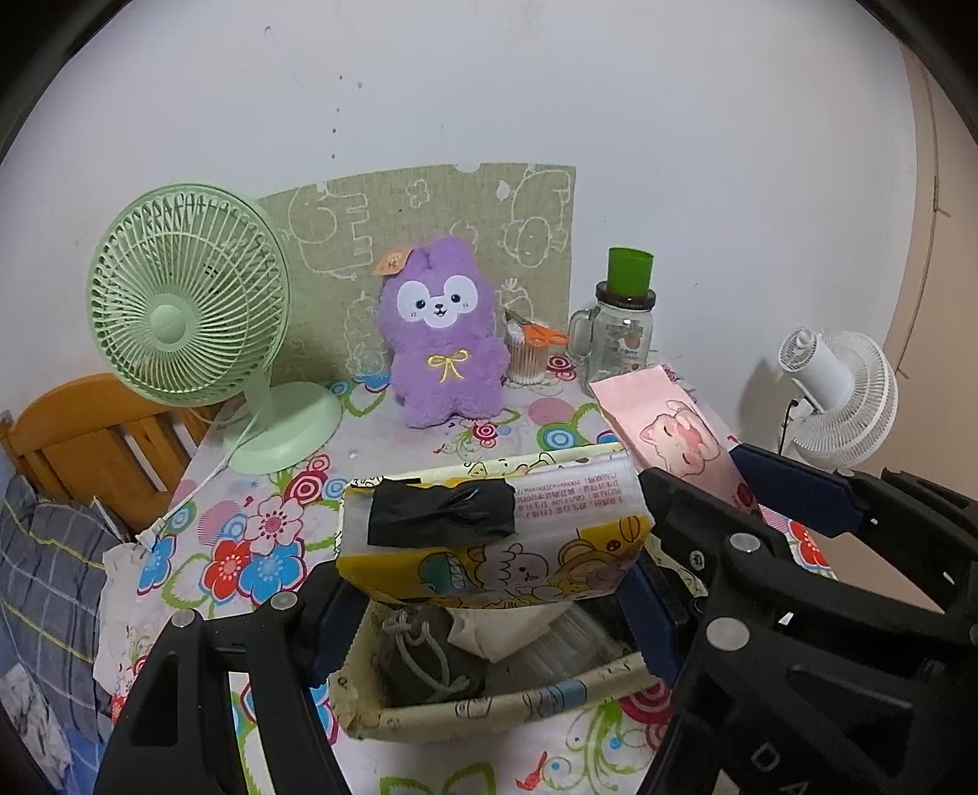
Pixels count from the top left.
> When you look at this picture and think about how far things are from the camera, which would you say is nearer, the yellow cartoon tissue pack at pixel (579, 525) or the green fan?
the yellow cartoon tissue pack
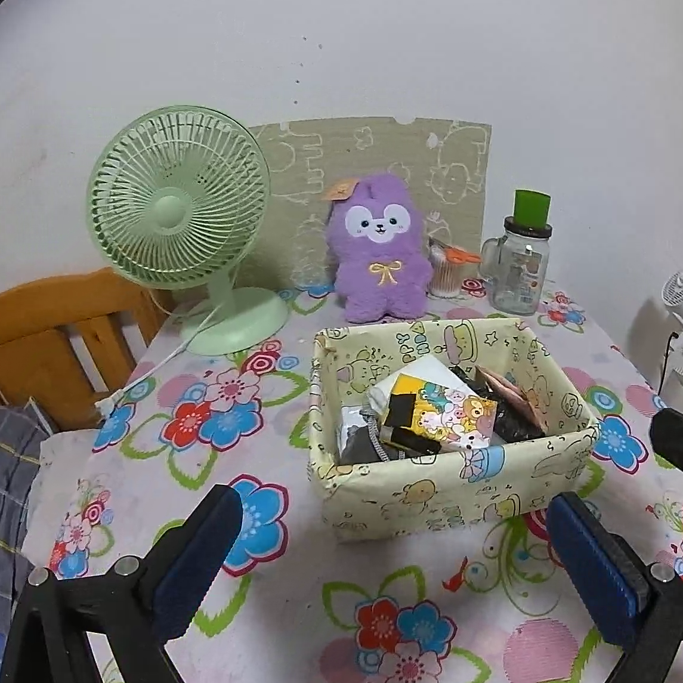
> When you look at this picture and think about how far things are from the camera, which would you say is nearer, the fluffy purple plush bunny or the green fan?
the green fan
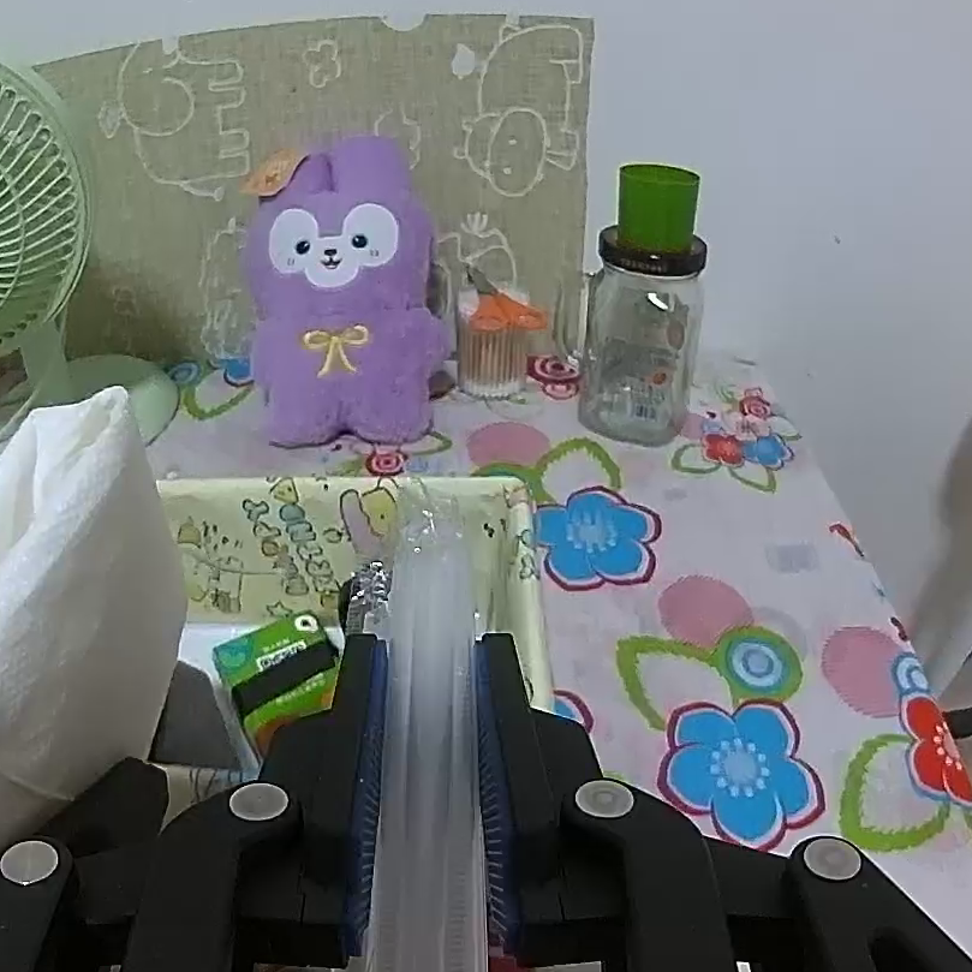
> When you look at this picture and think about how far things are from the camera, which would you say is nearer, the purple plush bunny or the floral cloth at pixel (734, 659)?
the floral cloth
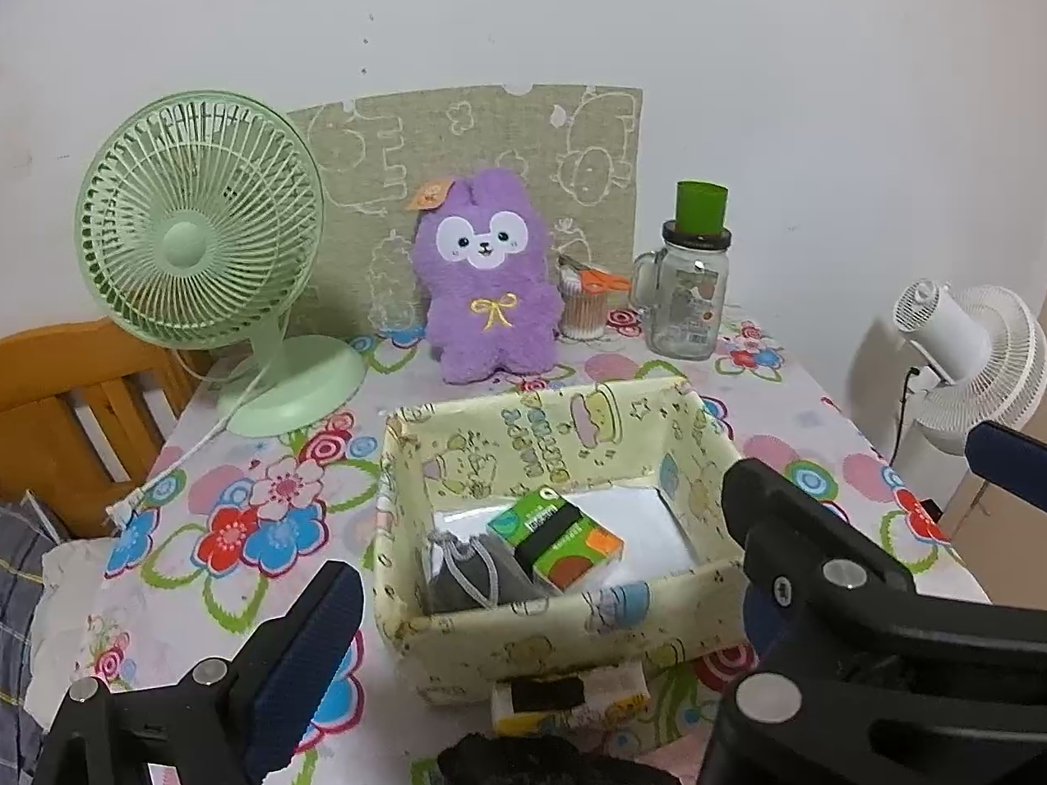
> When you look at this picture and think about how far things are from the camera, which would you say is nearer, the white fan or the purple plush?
the purple plush
